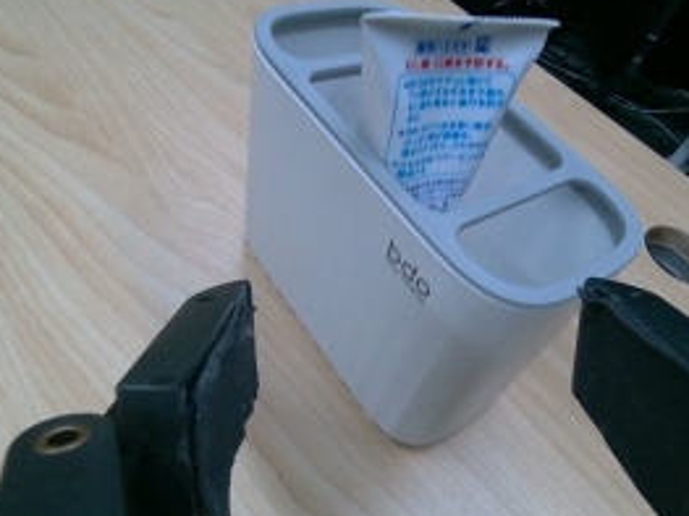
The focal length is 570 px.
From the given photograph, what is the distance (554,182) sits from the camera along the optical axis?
186mm

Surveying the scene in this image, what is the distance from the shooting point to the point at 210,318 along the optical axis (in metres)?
0.08

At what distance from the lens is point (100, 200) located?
0.951 ft

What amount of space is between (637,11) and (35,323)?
193.2 cm

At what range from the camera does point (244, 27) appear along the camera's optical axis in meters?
0.42

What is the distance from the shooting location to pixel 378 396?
0.730ft

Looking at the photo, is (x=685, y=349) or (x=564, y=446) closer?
(x=685, y=349)

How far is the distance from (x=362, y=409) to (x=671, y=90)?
2131 millimetres

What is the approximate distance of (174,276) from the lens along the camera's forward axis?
26.9 cm

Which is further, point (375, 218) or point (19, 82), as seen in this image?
point (19, 82)

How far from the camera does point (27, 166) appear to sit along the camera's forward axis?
0.29 metres

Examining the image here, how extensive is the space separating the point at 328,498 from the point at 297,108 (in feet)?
0.48

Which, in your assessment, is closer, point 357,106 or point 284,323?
point 357,106

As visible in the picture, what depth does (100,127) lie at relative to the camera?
1.061 feet

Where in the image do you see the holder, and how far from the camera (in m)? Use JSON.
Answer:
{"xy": [365, 278], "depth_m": 0.195}

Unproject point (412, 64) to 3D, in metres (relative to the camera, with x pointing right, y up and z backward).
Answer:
(0.019, 0.054, -0.159)

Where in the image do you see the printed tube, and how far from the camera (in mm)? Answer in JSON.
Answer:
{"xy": [451, 108], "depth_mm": 171}

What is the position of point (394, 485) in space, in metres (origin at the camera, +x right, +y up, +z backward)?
(0.020, -0.092, -0.225)

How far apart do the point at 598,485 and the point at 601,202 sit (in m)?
0.13
